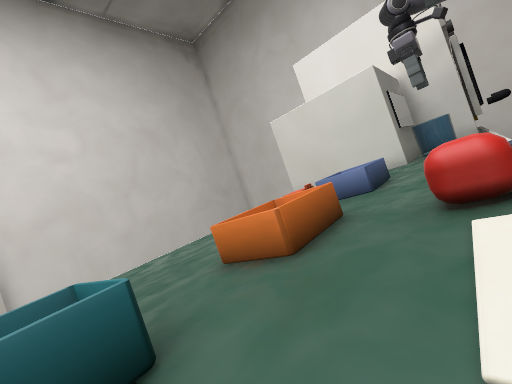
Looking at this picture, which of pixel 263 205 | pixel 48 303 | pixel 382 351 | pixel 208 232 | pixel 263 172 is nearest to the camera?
pixel 382 351

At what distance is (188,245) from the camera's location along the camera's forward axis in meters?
0.615

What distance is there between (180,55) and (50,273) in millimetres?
2640

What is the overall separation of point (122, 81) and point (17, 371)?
9.584 ft

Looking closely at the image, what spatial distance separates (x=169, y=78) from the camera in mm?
2943

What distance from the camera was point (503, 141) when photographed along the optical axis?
0.596 ft

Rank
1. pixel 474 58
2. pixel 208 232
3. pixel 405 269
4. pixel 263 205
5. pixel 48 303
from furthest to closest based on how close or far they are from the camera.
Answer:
1. pixel 208 232
2. pixel 474 58
3. pixel 263 205
4. pixel 48 303
5. pixel 405 269

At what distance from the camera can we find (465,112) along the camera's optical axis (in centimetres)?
85.8

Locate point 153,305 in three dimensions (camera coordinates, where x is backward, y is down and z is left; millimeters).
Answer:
(-232, 100, 91)

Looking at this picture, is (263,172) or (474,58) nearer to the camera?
(474,58)

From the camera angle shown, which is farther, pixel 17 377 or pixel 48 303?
pixel 48 303

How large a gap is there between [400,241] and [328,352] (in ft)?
0.365

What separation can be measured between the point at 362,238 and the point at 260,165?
293.3cm

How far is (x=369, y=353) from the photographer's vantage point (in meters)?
0.088

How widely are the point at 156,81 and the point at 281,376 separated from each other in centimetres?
316.9

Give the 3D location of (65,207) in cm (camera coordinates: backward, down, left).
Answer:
(-191.9, 11.3, 139.3)

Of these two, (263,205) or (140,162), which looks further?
(140,162)

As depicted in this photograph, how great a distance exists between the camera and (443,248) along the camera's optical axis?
0.145 metres

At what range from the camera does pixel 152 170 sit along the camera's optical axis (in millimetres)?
2500

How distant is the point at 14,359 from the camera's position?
0.094 m

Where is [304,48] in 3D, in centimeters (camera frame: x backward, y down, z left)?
(-250.4, -136.9, -46.3)

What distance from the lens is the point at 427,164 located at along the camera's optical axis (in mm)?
210

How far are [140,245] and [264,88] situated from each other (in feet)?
6.620
